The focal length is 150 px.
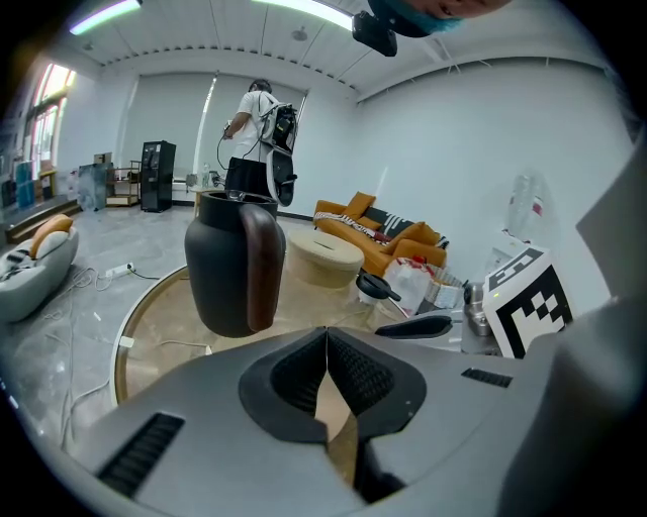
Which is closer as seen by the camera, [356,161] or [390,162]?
[390,162]

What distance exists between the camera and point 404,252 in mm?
981

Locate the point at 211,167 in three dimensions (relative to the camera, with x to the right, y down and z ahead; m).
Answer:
(-2.129, -1.671, 2.250)

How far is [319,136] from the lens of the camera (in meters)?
2.54

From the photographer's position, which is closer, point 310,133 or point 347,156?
point 310,133

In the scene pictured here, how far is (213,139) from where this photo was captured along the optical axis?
202.3 cm

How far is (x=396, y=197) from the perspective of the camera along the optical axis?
74.69 inches

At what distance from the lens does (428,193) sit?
149.3cm

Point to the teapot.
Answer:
(234, 266)

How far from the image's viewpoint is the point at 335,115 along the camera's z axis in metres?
2.39

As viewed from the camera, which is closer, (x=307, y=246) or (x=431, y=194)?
(x=307, y=246)

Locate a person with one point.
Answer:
[258,132]

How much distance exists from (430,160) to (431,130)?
457mm

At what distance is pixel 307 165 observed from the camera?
2.75m

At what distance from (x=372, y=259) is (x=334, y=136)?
2772 mm

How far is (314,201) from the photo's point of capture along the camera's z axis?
313.0 centimetres

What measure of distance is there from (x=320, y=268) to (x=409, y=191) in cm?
193.8

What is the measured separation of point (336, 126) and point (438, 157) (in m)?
2.13

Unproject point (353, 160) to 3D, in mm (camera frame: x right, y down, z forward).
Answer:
(592, -2026, 2899)
